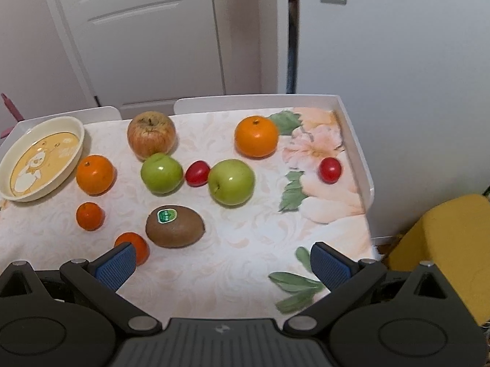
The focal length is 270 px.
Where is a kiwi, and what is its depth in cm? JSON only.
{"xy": [175, 226], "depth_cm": 28.5}
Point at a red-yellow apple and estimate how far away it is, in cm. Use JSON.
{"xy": [151, 134], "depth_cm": 35.5}
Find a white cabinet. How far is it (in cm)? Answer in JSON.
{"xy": [400, 47], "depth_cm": 38.2}
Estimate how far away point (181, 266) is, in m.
0.290
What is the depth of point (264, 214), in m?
0.321
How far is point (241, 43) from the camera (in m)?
1.180
